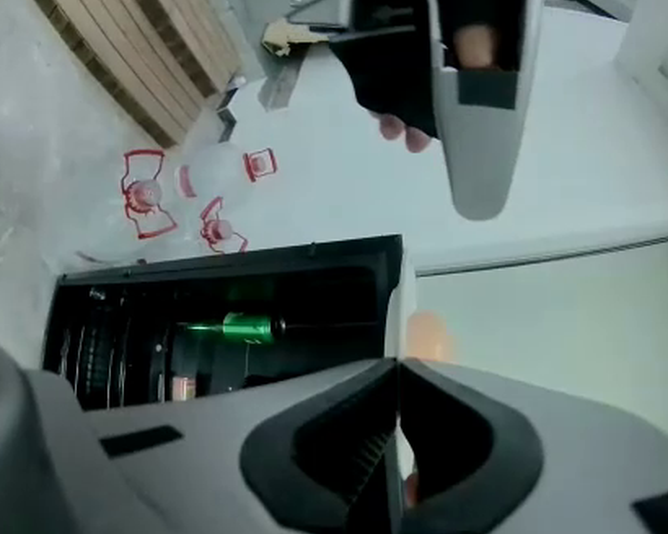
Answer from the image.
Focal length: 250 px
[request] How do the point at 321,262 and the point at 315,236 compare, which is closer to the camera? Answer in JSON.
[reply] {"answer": "point at 321,262"}
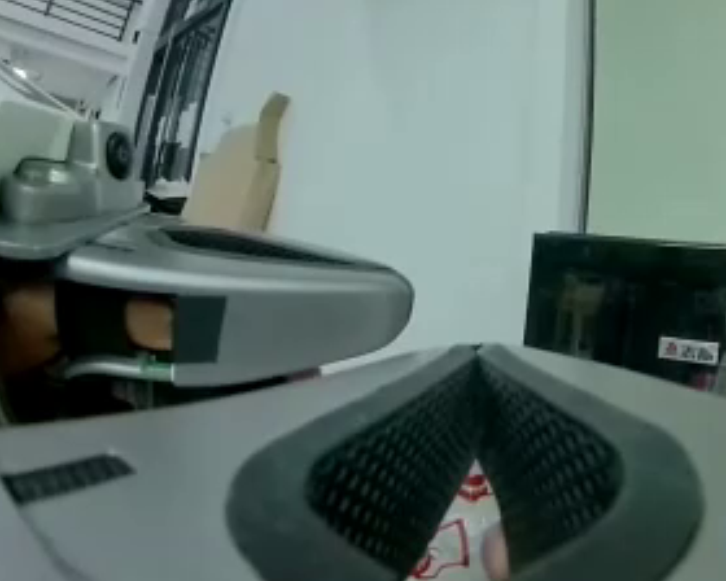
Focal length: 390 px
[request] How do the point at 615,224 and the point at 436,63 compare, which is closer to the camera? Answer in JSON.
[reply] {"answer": "point at 615,224"}
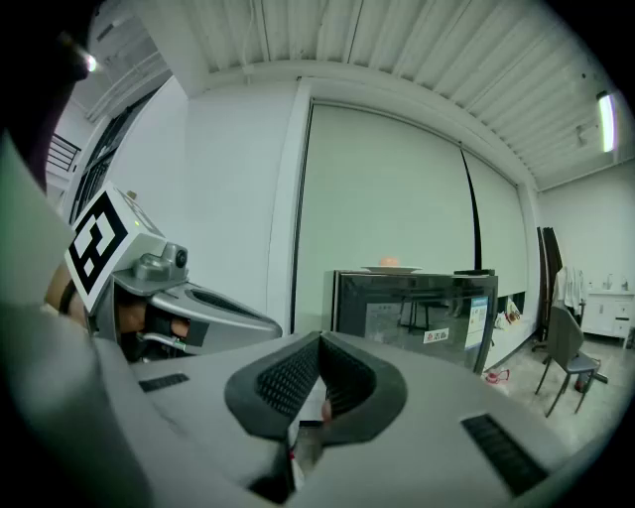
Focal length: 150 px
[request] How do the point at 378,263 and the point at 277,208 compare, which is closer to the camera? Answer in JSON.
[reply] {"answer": "point at 277,208"}
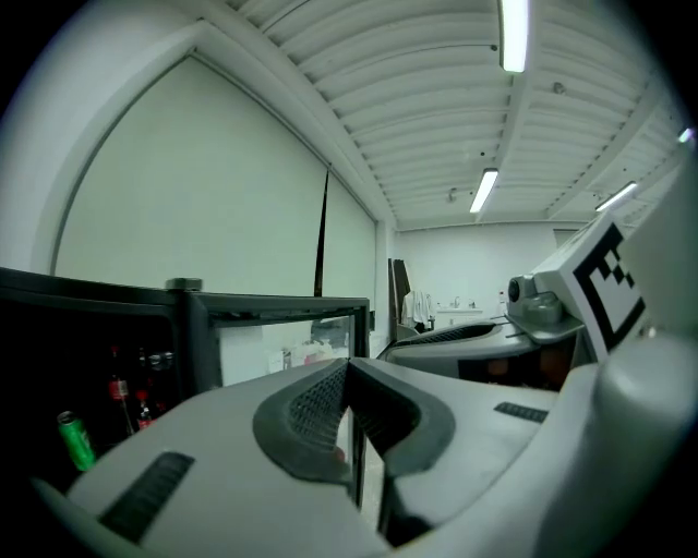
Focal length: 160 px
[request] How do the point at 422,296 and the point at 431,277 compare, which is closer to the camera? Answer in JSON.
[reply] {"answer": "point at 422,296"}
